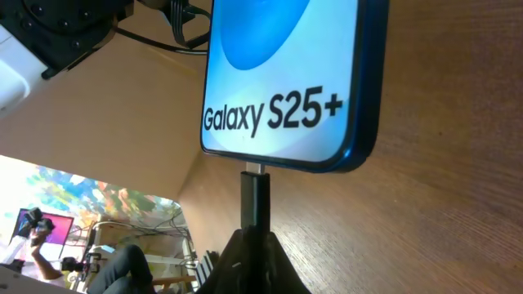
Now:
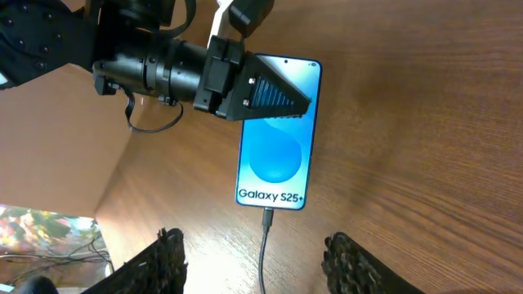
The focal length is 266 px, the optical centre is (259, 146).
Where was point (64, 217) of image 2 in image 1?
[150, 194]
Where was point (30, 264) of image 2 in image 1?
[126, 231]
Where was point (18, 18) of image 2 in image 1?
moved
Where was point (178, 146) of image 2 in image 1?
hidden
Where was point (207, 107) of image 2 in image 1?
moved
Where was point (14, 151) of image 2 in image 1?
[115, 137]
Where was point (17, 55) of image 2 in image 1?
moved
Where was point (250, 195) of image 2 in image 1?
moved
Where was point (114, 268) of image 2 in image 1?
[197, 253]
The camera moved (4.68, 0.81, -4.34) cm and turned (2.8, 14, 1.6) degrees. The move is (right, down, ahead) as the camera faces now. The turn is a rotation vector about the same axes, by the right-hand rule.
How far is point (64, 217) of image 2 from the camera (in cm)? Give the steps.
In image 1: (150, 194)
Lens distortion: small
Without the rotation = (150, 194) rotated by (-2.8, -14, -1.6) degrees = (64, 220)
Shift in y = 220 − 217 = 3 px, too small to triangulate
Depth by eye ≈ 218.1 cm
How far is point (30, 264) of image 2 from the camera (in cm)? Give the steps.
In image 1: (126, 231)
Lens distortion: small
Without the rotation = (126, 231) rotated by (-2.8, -14, -1.6) degrees = (31, 268)
Shift in y = 268 − 264 = 4 px, too small to triangulate
Depth by eye ≈ 201.0 cm
